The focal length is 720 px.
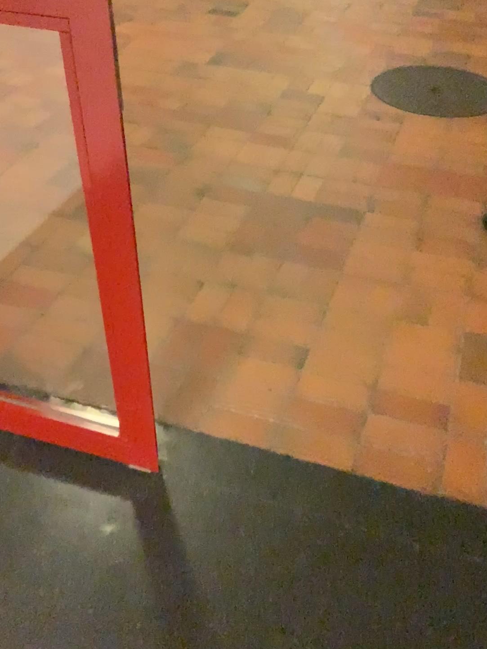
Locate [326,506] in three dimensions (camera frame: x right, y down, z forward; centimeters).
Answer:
(19, 42, 165)

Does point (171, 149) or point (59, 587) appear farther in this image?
point (171, 149)

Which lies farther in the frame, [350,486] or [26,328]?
[26,328]

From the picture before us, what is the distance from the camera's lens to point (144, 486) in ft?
5.57

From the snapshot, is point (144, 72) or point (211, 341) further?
point (144, 72)

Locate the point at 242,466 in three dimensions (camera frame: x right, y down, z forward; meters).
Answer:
(0.00, 0.34, 1.74)

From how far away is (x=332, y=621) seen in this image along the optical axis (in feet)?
4.71

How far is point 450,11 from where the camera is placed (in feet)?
15.4

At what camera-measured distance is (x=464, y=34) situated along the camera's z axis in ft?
14.3

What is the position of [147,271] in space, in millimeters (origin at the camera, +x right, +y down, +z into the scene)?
(-313, -175, 2355)

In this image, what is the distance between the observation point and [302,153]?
306 centimetres

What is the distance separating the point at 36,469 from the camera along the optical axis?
1.74m

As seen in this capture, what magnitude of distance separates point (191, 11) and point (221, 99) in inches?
61.7

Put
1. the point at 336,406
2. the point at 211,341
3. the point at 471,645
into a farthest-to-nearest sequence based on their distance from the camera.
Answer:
the point at 211,341, the point at 336,406, the point at 471,645

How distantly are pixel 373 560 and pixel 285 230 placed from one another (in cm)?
133

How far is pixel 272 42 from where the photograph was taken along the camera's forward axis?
421cm

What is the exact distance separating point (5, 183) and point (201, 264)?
0.67 m

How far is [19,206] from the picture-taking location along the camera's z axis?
7.98 ft

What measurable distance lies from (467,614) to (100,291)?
38.2 inches

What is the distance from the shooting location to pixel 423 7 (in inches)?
186

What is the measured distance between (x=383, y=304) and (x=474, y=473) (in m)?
0.66

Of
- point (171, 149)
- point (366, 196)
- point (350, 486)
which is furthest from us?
point (171, 149)

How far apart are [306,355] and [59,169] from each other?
1242 millimetres
